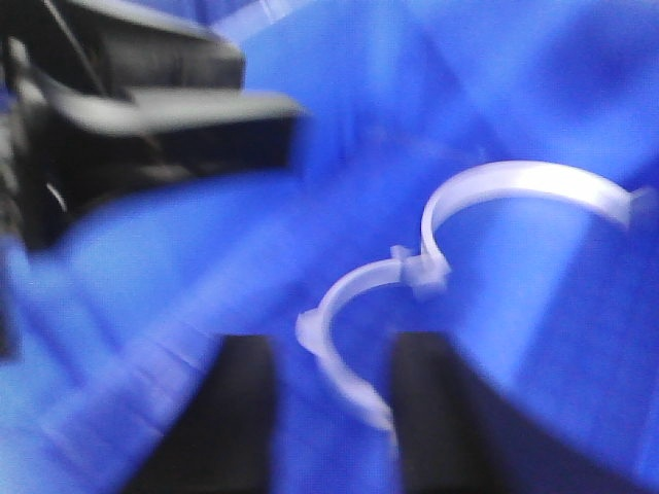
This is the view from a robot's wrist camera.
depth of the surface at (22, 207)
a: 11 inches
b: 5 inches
b
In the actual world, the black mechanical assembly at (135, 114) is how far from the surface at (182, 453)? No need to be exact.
4 inches
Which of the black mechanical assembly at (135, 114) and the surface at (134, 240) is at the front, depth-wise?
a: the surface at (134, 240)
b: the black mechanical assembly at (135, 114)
b
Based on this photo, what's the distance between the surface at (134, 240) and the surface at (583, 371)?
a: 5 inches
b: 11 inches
b
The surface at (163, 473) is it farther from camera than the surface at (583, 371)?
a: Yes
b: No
b
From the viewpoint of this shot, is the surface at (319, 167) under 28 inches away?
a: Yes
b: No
a
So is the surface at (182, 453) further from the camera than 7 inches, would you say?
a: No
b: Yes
a
